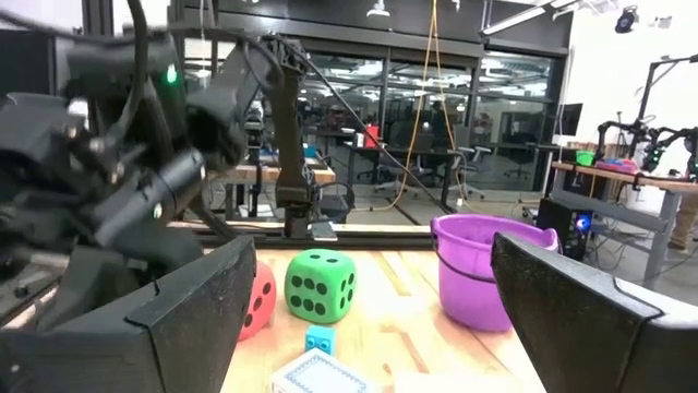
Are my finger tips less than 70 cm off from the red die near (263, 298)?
Yes.
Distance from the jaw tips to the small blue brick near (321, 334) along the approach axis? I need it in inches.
~8.7 in.
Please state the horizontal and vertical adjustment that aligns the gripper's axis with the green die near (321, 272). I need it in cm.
Left 4.5 cm and down 20.4 cm.
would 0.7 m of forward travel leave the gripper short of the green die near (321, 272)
No.
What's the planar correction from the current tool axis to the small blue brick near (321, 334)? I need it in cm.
Left 4.0 cm and down 23.3 cm.
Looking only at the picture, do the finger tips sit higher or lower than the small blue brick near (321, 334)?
Higher.
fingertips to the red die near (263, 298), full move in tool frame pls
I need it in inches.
Left 4.6 in, down 8.8 in and forward 10.8 in.
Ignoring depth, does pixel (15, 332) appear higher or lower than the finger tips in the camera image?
Lower.
